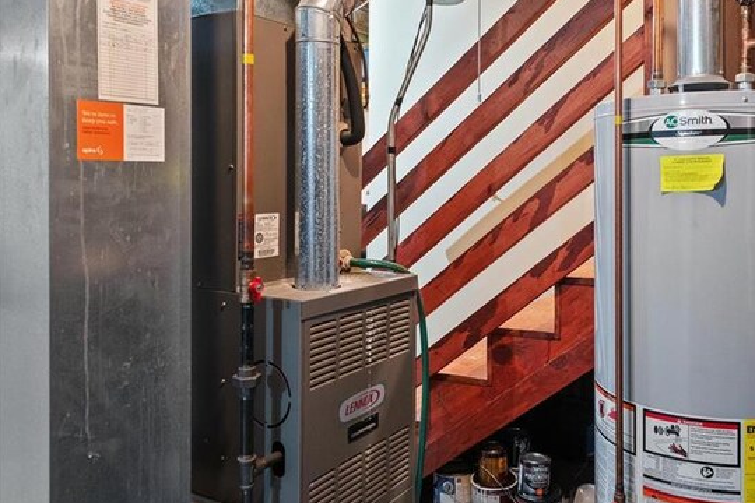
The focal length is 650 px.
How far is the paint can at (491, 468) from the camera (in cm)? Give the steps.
Endpoints: (491, 443), (491, 488)
Physical size ≈ 18.4 cm
Size in pixels = 488 - 443 = 45 px
Depth = focal length * physical size / size in pixels = 650 * 18.4 / 45 = 265.8 cm
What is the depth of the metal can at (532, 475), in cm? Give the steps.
Endpoints: (534, 451), (535, 498)
Physical size ≈ 18.0 cm
Size in pixels = sqrt((535 - 534)^2 + (498 - 451)^2) = 47 px
Depth = focal length * physical size / size in pixels = 650 * 18.0 / 47 = 248.9 cm
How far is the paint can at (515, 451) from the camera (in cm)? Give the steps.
Endpoints: (500, 432), (516, 475)
Physical size ≈ 20.1 cm
Size in pixels = sqrt((516 - 500)^2 + (475 - 432)^2) = 46 px
Depth = focal length * physical size / size in pixels = 650 * 20.1 / 46 = 284.0 cm
